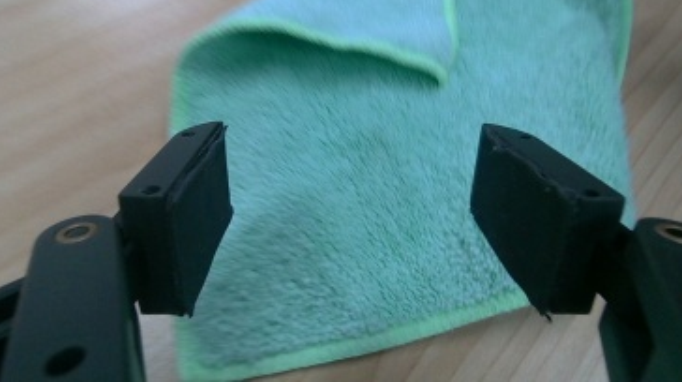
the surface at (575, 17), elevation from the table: 2.3cm.
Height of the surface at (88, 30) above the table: 0.0cm.
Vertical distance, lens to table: 14.2cm.
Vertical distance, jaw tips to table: 4.4cm.
